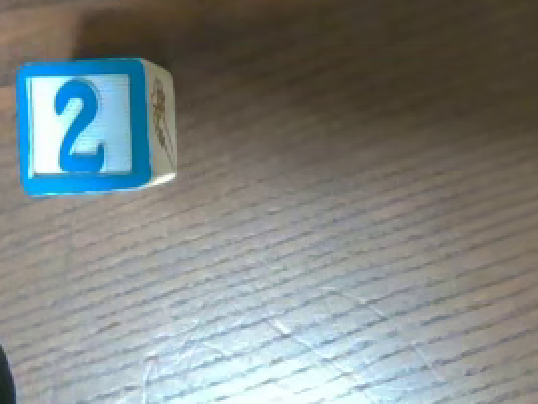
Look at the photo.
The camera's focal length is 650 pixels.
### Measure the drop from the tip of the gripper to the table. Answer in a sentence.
The drop is 3.4 inches.

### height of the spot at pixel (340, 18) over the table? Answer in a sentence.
Its height is 0.0 inches.

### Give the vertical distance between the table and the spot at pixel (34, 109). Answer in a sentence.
It's 1.2 inches up.

